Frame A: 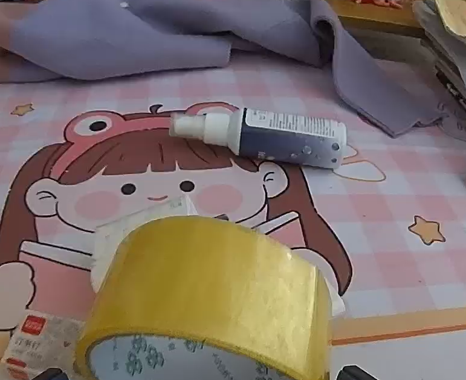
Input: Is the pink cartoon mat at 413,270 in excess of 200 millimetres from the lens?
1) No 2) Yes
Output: 2
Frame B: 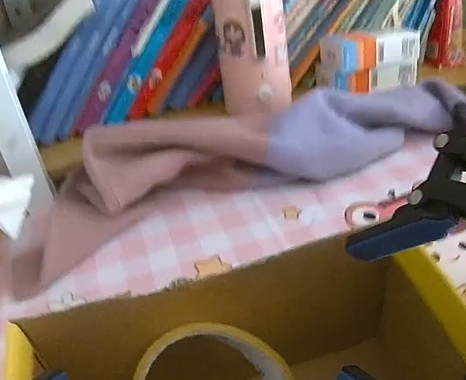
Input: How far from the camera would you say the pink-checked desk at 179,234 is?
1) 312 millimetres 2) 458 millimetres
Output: 2
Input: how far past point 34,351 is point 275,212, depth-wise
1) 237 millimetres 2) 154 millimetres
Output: 1
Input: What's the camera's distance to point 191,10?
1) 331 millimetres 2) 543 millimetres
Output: 2
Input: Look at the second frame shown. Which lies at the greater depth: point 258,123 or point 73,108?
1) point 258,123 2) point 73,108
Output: 2
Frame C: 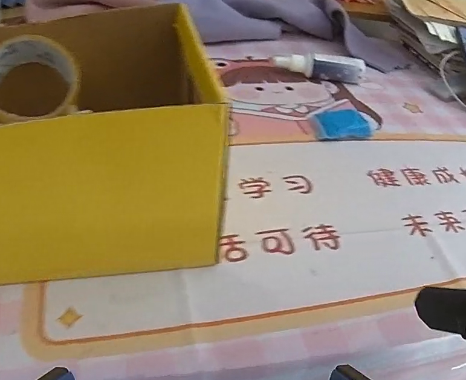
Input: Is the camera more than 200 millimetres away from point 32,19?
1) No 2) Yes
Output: 2
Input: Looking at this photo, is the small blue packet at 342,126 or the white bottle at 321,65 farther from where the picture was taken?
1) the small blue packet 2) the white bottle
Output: 2
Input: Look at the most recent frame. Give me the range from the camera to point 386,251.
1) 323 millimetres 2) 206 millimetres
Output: 1
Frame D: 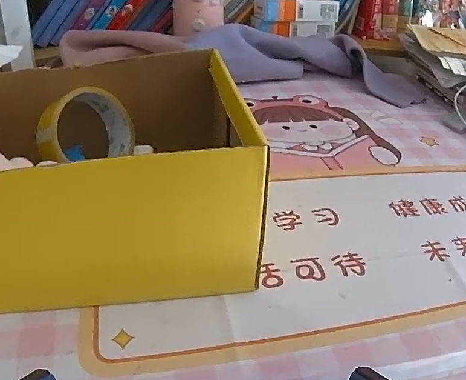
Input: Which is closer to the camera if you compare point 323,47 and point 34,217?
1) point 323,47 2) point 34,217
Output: 2
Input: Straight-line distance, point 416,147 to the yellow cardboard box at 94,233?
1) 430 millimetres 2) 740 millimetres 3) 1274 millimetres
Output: 1
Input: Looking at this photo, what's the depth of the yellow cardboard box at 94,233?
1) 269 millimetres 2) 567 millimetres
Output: 1
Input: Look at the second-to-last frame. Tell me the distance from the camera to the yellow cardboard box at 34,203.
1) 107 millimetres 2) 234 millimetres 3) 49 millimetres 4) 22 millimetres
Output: 2
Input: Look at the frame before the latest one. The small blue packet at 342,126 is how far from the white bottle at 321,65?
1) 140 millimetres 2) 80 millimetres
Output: 1
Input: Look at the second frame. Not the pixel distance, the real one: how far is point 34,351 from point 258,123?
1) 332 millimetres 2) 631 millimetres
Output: 1
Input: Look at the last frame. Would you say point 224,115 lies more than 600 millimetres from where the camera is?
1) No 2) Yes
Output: 1
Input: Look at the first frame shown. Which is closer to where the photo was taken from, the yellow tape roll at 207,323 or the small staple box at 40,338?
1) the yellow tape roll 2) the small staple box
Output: 1
